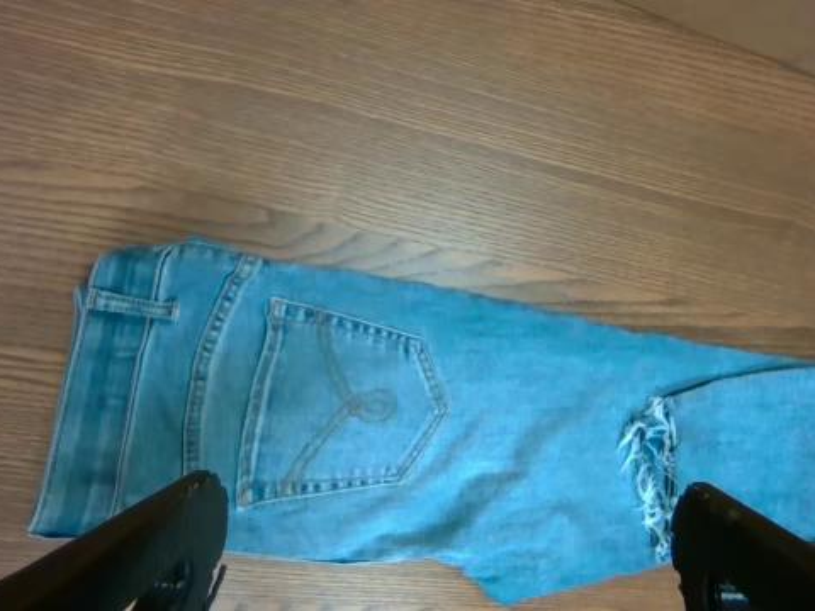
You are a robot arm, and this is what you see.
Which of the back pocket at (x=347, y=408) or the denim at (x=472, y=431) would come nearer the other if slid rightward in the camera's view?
the back pocket
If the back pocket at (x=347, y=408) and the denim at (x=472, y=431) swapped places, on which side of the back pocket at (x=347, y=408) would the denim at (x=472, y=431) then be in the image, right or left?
left
